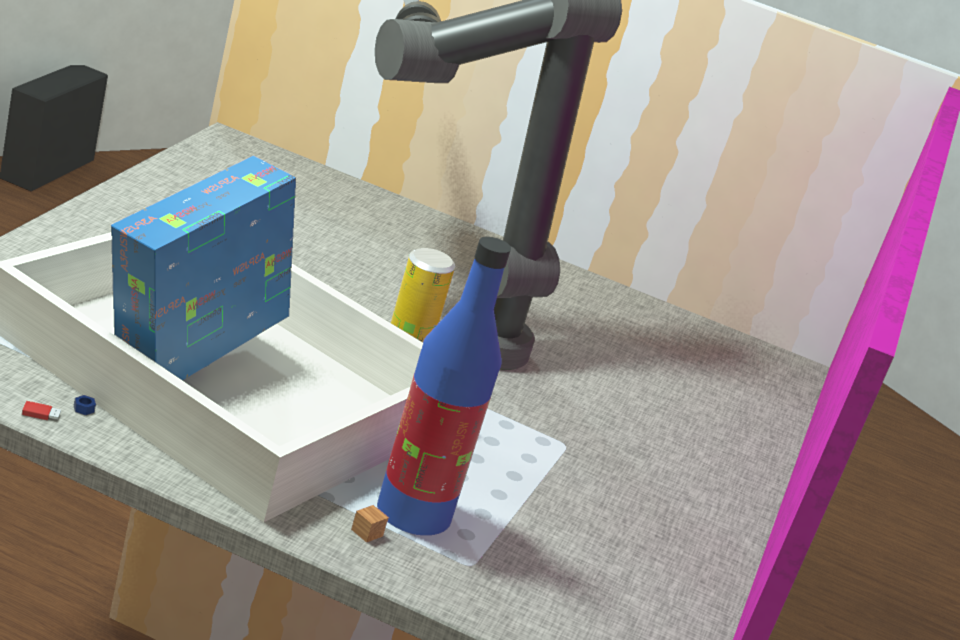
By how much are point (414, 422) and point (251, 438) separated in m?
0.15

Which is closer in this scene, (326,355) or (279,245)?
(279,245)

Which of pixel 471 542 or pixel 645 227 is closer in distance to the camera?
pixel 471 542

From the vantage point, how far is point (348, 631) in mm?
2562

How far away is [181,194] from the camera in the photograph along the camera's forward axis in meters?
1.59

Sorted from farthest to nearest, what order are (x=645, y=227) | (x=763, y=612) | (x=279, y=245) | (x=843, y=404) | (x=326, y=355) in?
(x=645, y=227) → (x=326, y=355) → (x=279, y=245) → (x=763, y=612) → (x=843, y=404)

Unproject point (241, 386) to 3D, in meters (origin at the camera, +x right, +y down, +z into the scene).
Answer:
(-0.252, 0.070, 1.690)

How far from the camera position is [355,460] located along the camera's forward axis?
1589mm

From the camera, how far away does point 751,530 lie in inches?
67.57

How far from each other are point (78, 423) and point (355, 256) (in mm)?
566

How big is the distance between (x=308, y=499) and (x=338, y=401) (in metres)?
0.19

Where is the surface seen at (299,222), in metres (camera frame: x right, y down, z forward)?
(-0.235, -0.127, 2.084)

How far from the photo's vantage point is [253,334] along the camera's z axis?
1.70 meters

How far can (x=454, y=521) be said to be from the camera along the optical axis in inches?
62.27

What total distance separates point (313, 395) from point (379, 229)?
0.47 m

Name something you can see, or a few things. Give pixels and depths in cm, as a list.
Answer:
- plug (40, 411): 154.6 cm
- bottle (446, 404): 147.7 cm

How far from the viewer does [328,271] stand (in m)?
1.98

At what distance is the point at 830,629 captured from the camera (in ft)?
10.72
